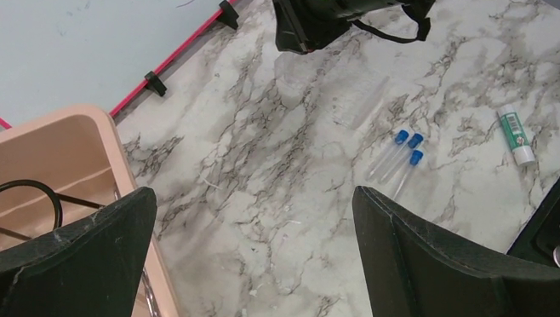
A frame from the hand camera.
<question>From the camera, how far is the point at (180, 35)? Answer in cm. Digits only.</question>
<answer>49.3</answer>
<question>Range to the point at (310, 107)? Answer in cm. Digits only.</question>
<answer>49.3</answer>
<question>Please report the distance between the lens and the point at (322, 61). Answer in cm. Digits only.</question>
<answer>52.3</answer>
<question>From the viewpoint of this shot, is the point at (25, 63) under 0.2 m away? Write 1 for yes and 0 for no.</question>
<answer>0</answer>
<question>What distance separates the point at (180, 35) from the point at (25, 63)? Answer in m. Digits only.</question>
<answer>0.186</answer>
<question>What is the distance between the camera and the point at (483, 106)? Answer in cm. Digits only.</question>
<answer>49.9</answer>
